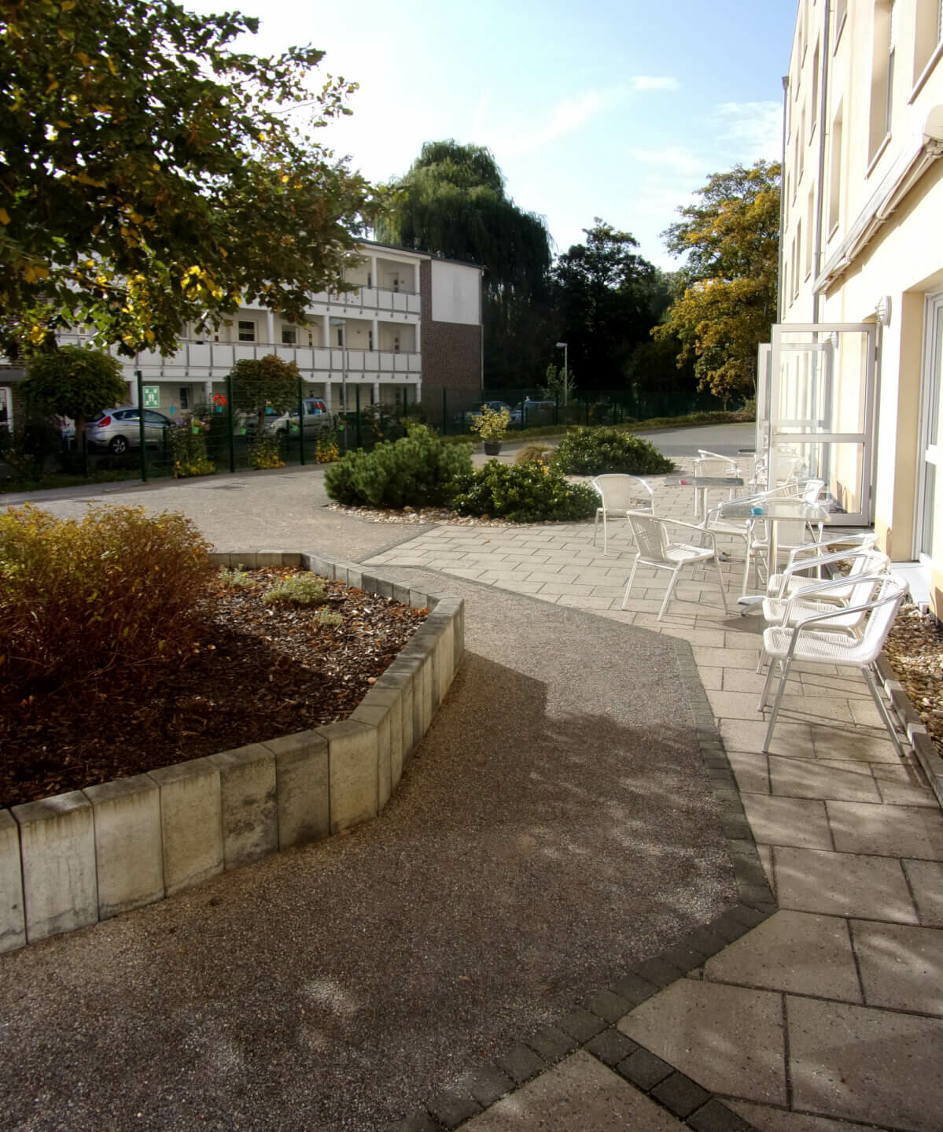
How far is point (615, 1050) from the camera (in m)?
2.646
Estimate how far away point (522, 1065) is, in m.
2.588
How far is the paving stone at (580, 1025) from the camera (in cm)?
274.2
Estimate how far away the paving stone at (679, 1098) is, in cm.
246.5
